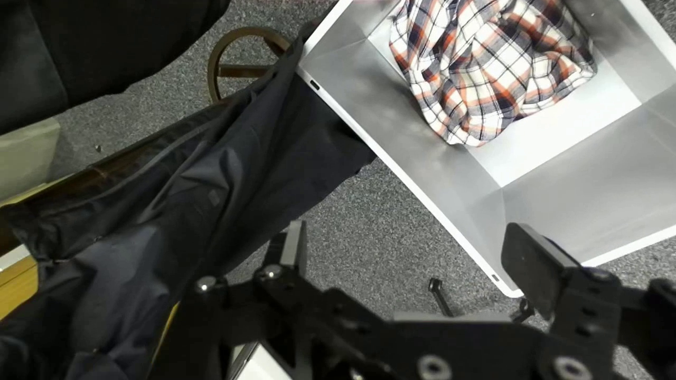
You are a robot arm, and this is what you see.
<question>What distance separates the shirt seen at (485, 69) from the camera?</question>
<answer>74.1 cm or so.</answer>
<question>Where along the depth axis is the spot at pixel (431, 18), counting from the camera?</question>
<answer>Depth: 72.9 cm.</answer>
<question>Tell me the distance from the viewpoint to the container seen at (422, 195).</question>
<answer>Around 65.6 cm.</answer>
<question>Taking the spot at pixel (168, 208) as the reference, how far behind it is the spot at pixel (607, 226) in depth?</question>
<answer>Around 32.3 cm deeper.</answer>
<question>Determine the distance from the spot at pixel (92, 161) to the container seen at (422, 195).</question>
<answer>Best guess: 210.9 cm.</answer>
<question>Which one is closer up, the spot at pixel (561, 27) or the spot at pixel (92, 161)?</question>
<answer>The spot at pixel (561, 27) is the nearer one.</answer>
